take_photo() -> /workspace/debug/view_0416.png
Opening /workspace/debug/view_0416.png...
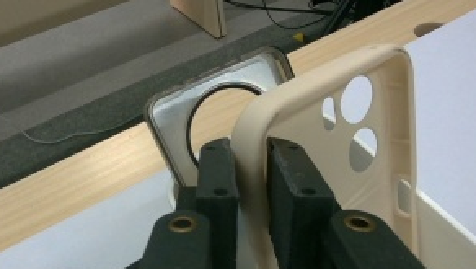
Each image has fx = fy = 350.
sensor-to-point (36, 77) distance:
5.8 feet
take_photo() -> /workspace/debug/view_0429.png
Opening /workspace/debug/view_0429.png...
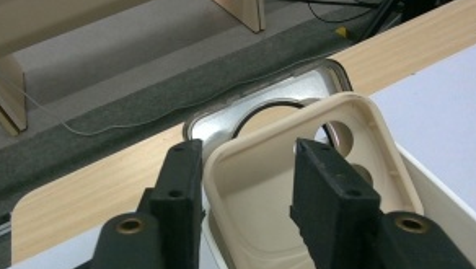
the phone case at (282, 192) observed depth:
0.5 feet
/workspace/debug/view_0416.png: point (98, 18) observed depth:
7.1 feet
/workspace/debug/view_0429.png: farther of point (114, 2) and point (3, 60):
Point (3, 60)
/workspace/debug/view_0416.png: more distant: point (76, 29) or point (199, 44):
Point (76, 29)
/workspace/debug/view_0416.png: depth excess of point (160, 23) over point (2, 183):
2.5 feet
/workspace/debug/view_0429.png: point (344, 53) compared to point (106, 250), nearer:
Point (106, 250)
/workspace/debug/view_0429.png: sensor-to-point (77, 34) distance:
6.9 feet
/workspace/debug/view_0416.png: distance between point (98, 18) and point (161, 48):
2.1 feet
